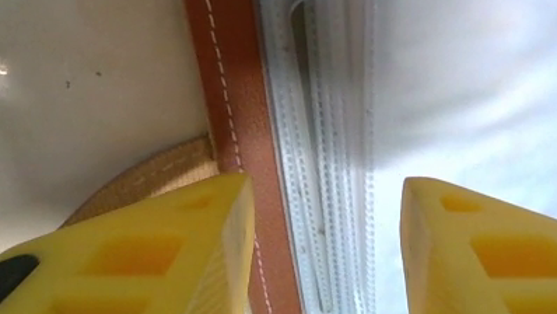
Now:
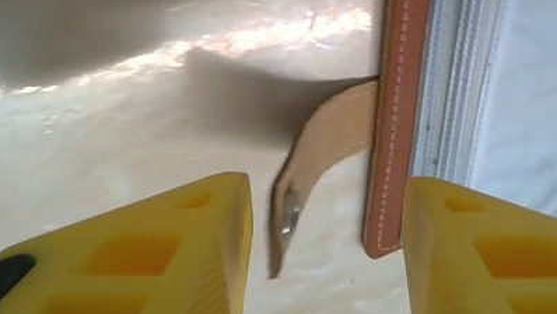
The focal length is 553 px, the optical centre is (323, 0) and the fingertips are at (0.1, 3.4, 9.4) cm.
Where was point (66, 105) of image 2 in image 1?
out of view
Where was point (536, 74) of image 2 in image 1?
[456, 112]
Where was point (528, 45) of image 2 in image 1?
[429, 76]
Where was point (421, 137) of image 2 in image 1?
[293, 204]
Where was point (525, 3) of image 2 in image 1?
[409, 19]
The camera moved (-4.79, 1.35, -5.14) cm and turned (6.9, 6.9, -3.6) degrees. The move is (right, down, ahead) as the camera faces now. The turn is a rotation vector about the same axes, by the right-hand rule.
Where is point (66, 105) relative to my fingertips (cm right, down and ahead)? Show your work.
Same point in image 1: out of view, so can't triangulate
Depth ≈ 11.1 cm
Right of the camera = (x - centre x) * depth / focal length = (66 - 323) * 11.1 / 553 = -5.2 cm
Down from the camera = (y - centre y) * depth / focal length = (105 - 0) * 11.1 / 553 = 2.1 cm
From the fingertips = (right, down, depth) - fingertips = (-5.2, 2.1, 11.1) - (0.1, 3.4, 9.4) = (-5.3, -1.3, 1.7) cm
If I closed now, would that point be between the fingertips? no
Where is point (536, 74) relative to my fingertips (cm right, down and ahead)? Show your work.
Same point in image 1: (456, 112)
Lens distortion: small
Corrected for the turn = (456, 112) rotated by (-6.9, -6.9, 3.6) degrees = (381, 187)
Disparity in x = 381 - 536 = -155 px
Pixels from centre = 381 - 323 = 58 px
Depth = (focal length * move right - pixels from centre * move ahead) / disparity = (553 * (-4.79) - 58 * (-5.14)) / (-155) = (-2648.87 - (-298.12)) / (-155) = -2350.75 / (-155) = 15.2 cm
Right of the camera = (x - centre x) * depth / focal length = (536 - 323) * 15.2 / 553 = 5.9 cm
Down from the camera = (y - centre y) * depth / focal length = (74 - 0) * 15.2 / 553 = 2.0 cm
From the fingertips = (right, down, depth) - fingertips = (5.9, 2.0, 15.2) - (0.1, 3.4, 9.4) = (5.8, -1.4, 5.8) cm
If I closed now, would that point be between the fingertips? no
